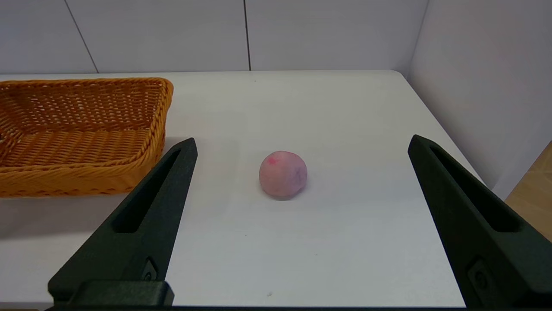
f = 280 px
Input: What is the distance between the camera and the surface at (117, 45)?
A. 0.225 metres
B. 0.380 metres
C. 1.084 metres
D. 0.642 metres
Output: D
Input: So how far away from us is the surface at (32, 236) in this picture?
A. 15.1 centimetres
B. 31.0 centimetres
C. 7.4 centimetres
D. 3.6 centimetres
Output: B
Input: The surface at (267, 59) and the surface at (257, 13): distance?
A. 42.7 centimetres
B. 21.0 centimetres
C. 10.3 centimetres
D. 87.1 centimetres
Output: C
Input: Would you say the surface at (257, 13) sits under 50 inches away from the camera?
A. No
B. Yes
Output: B
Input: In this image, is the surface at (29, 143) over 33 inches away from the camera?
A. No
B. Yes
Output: A
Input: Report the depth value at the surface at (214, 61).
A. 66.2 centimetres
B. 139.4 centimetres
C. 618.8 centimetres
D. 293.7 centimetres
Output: A
